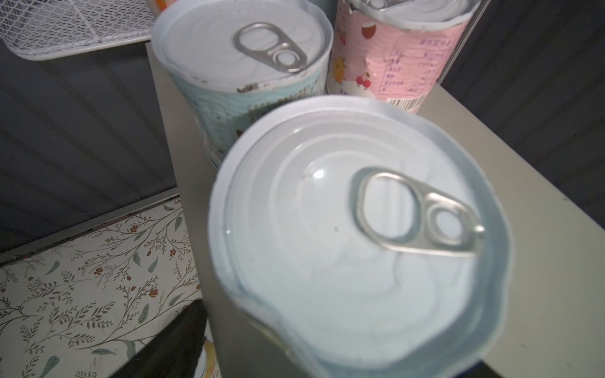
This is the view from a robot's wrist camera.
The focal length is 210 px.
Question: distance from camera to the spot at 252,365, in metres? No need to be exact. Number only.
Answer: 0.09

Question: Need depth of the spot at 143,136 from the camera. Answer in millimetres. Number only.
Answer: 410

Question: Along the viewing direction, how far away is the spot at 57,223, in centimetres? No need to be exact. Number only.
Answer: 47

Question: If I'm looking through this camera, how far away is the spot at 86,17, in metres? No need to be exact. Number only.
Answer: 0.17

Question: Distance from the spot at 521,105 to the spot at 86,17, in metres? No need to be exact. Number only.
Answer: 0.78

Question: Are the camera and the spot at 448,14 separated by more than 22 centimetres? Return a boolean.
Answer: false

